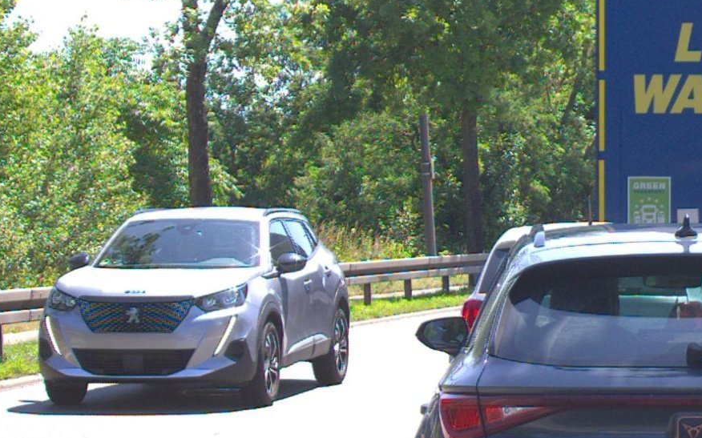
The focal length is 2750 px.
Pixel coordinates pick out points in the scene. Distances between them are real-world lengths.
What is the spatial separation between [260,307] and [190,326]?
1.88ft

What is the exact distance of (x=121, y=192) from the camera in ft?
152

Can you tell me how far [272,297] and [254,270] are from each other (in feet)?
1.29

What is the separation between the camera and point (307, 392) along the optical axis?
21879 mm

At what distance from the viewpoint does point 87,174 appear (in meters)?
43.5

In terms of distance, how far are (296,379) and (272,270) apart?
89 cm

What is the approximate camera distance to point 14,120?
3694 cm

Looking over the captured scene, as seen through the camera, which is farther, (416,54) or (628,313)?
(416,54)

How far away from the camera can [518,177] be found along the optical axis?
57.8m

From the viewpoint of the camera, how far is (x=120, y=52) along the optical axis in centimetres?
4554

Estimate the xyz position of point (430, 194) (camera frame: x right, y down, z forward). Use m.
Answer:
(1.82, -0.54, 62.45)

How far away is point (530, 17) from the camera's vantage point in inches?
1833

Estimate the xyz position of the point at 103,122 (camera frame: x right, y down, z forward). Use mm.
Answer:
(-4046, -1568, 45209)

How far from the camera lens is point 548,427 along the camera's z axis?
7839mm

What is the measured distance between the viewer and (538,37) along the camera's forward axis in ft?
154

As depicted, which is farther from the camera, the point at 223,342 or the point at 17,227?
the point at 17,227

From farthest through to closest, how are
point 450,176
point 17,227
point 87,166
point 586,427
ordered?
point 450,176, point 87,166, point 17,227, point 586,427

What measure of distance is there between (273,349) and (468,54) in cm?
2466

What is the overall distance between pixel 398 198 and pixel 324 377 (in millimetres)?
35388

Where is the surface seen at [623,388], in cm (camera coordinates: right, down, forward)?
(77, 48, 771)

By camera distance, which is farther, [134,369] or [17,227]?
[17,227]

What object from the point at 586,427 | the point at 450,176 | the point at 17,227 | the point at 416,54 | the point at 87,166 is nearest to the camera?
the point at 586,427

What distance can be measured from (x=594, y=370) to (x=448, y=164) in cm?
4603
